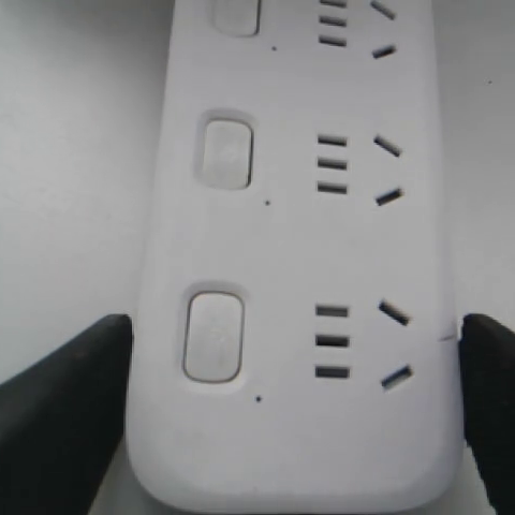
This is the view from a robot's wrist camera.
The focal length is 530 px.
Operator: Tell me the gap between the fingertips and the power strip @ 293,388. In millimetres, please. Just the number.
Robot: 12
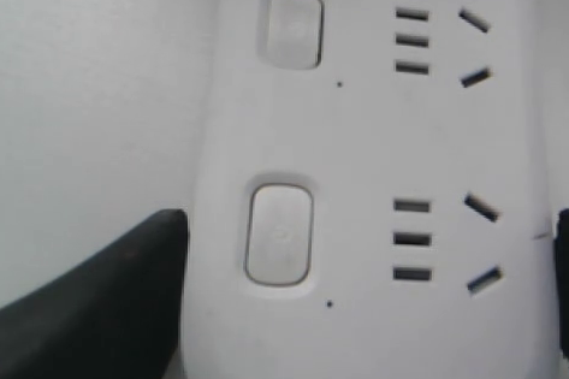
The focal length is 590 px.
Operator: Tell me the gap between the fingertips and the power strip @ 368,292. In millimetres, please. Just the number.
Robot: 12
